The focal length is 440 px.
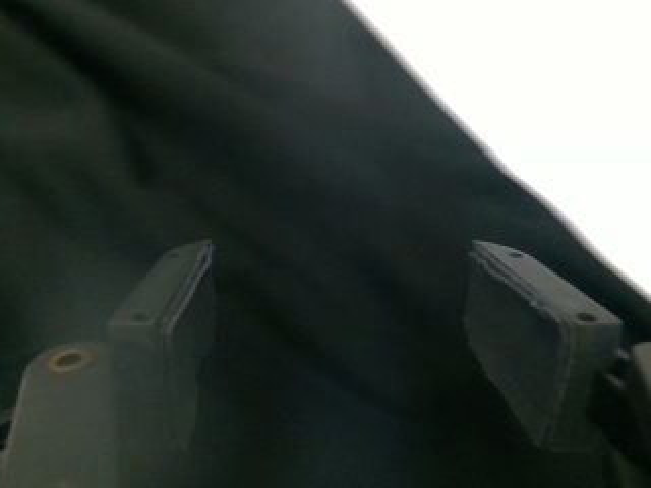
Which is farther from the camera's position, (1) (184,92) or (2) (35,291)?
(1) (184,92)

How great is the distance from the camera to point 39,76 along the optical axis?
0.590ft

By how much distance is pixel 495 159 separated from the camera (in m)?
0.166

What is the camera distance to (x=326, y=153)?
17.0cm

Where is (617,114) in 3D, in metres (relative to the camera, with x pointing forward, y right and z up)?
(0.176, 0.112, 0.050)

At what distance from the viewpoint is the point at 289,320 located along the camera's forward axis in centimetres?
14.6

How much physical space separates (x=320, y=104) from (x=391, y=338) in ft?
0.312

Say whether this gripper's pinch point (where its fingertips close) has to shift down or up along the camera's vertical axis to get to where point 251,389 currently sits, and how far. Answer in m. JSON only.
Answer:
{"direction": "down", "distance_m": 0.038}

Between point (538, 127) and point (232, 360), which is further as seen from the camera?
point (538, 127)

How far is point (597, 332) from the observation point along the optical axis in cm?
6.8

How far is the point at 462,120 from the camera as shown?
0.173 metres

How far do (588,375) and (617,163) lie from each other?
12.5 cm

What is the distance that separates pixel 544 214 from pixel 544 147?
0.029m

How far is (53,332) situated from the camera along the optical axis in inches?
5.24

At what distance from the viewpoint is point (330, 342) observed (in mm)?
143

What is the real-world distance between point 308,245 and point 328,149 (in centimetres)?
3.9

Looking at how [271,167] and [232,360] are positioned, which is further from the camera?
[271,167]

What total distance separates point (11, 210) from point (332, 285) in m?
0.122

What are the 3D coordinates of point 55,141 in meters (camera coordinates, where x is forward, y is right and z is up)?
(0.168, -0.107, 0.041)

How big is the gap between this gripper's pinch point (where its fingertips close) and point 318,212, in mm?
54

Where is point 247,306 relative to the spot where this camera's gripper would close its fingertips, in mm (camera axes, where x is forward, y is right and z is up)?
(35, -29, -14)

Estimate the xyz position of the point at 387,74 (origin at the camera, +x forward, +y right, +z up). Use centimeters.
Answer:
(18.2, 2.5, 6.9)

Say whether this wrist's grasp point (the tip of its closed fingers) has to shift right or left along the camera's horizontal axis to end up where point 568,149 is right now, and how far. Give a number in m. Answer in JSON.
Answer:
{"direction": "right", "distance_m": 0.087}

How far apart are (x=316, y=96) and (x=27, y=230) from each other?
0.395ft

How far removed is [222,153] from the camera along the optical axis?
0.169m
